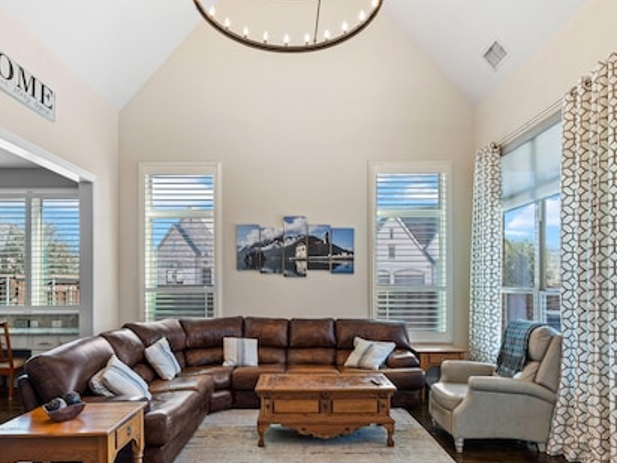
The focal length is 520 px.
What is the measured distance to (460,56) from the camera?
6.27 m

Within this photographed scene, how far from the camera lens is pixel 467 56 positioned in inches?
242

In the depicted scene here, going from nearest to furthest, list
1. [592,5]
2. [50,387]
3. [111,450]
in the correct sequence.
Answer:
[111,450] → [50,387] → [592,5]

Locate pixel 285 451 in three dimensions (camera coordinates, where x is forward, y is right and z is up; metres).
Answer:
(4.07, -0.19, -1.79)

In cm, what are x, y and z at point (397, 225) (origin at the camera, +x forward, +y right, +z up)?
(687, 118, 7)

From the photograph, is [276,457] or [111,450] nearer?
[111,450]

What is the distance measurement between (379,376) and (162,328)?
253 centimetres

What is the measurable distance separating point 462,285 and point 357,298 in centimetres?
139

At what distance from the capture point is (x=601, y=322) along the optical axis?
3656 mm

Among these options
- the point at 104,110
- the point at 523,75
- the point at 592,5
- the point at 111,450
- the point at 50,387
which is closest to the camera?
the point at 111,450

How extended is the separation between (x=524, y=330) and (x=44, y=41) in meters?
5.18

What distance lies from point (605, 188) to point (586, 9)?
1.56 m

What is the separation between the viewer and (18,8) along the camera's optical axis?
437 cm

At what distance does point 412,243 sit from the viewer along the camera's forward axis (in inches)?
270

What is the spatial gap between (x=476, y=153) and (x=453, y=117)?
2.38 ft

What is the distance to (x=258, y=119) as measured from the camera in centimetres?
694

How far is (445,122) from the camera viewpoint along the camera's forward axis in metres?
6.93

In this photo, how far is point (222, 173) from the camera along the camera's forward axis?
272 inches

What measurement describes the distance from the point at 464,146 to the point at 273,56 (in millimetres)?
2790

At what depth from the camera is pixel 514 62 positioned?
18.0 ft

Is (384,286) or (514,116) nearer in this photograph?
(514,116)

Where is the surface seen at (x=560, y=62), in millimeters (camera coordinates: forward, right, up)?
(4635, 2193, 1463)

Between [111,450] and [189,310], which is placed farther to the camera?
[189,310]
